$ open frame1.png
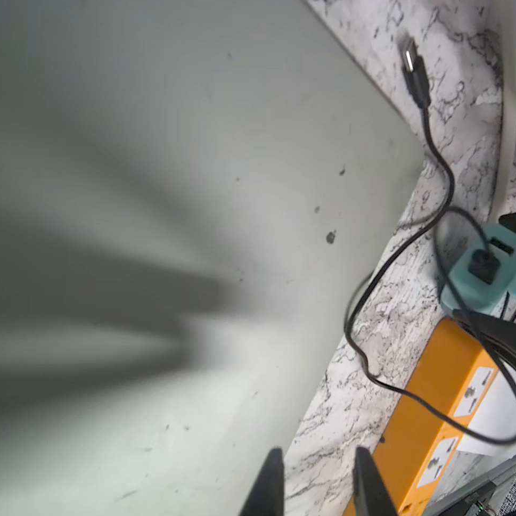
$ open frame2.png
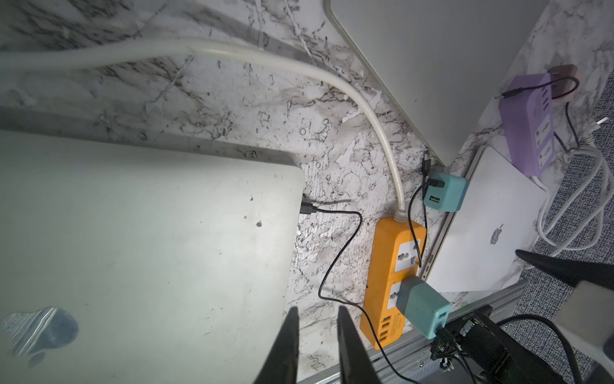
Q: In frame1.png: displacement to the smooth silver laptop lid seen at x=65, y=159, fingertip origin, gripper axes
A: 4.7 centimetres to the left, 7.4 centimetres up and 0.7 centimetres forward.
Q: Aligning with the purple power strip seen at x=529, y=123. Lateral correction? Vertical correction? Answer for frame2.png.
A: 27.8 centimetres to the right and 4.1 centimetres up.
